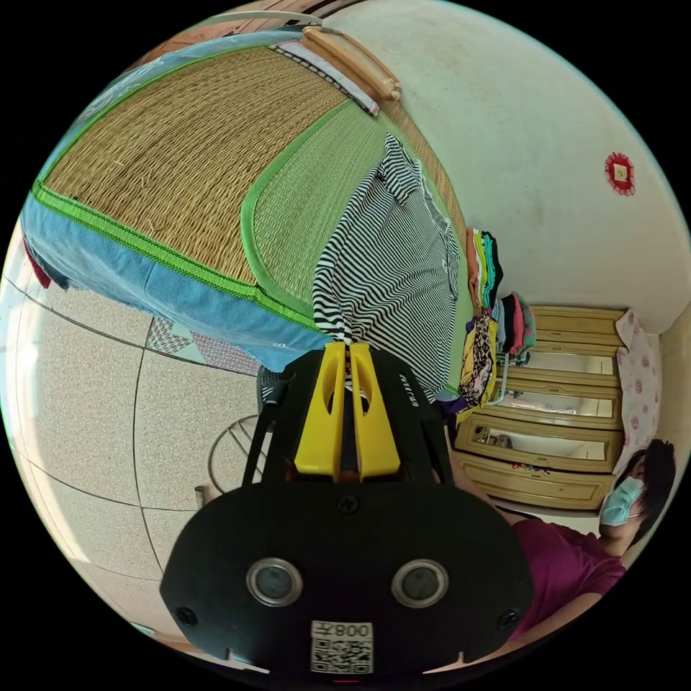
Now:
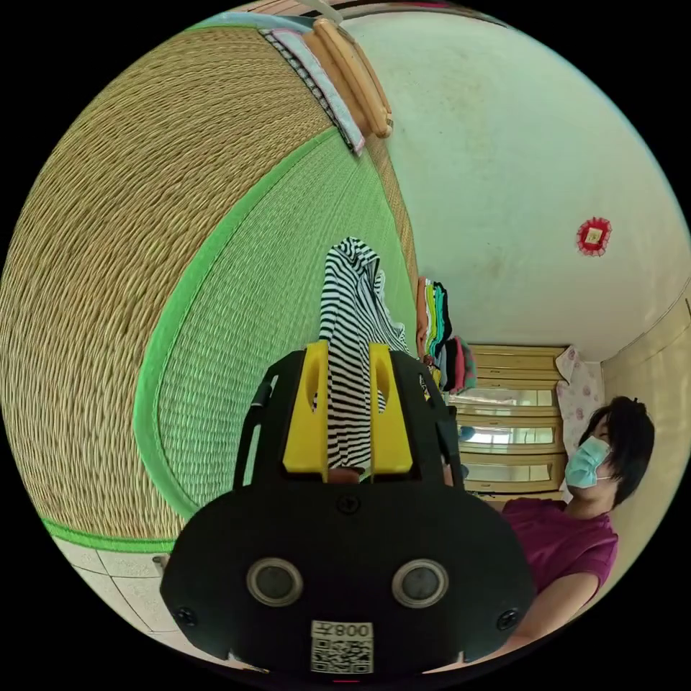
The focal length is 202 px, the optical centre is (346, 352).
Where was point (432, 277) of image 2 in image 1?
[479, 227]
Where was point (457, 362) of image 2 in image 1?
[515, 319]
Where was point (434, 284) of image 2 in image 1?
[482, 233]
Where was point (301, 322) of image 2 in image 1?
[341, 196]
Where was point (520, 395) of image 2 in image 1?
[582, 361]
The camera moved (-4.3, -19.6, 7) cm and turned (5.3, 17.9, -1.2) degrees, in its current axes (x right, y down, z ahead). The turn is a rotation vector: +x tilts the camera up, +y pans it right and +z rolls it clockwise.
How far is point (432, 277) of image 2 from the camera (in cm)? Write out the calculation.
In image 1: (479, 227)
Lens distortion: too large to triangulate
Depth ~ 123.9 cm
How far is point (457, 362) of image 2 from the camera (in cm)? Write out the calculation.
In image 1: (515, 319)
Lens distortion: too large to triangulate
Depth ~ 155.6 cm
